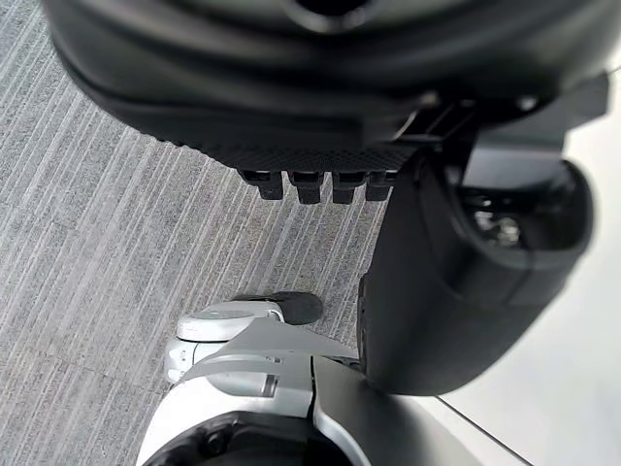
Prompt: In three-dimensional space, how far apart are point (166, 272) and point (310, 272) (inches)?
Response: The distance is about 11.2 inches.

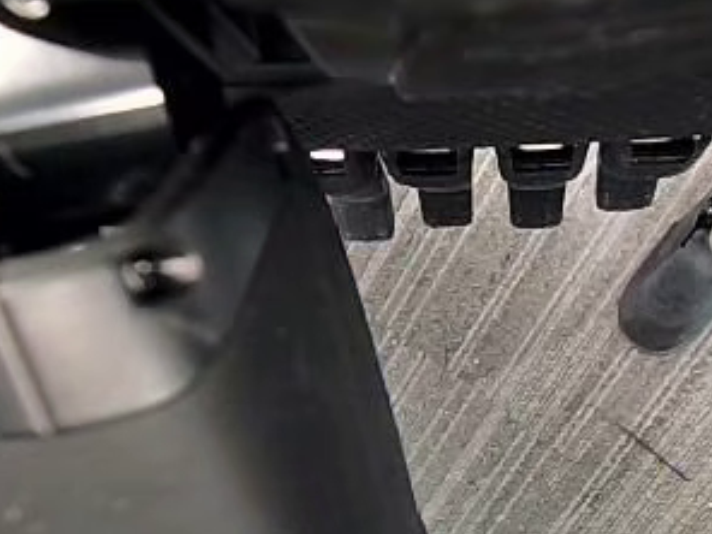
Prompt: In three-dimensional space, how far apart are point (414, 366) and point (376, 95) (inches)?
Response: The distance is about 23.3 inches.

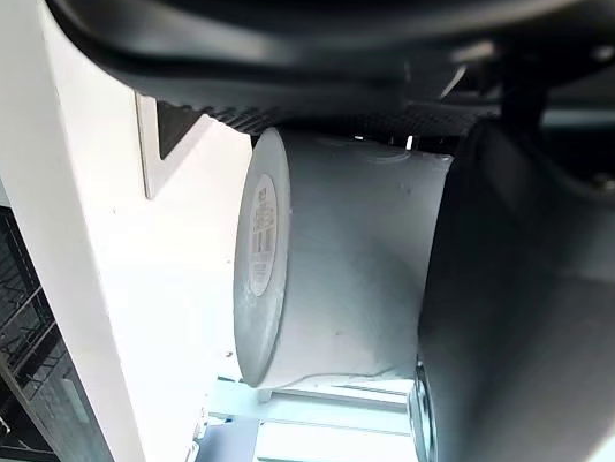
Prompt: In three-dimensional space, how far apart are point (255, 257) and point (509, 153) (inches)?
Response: The distance is about 2.6 inches.

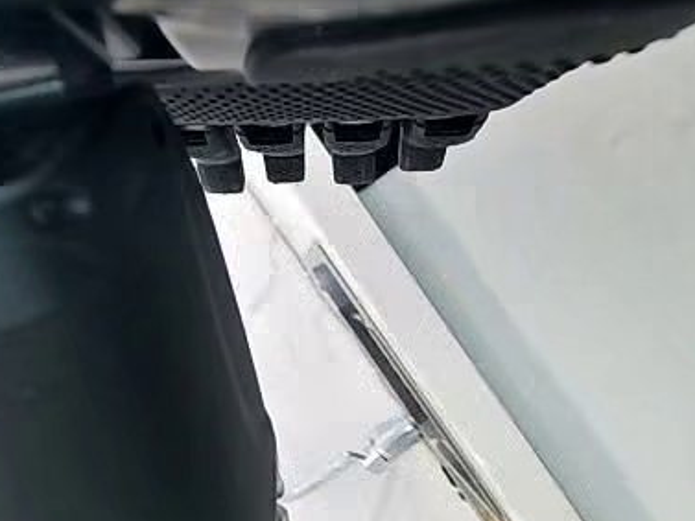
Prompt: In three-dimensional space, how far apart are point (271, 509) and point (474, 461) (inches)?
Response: The distance is about 14.6 inches.

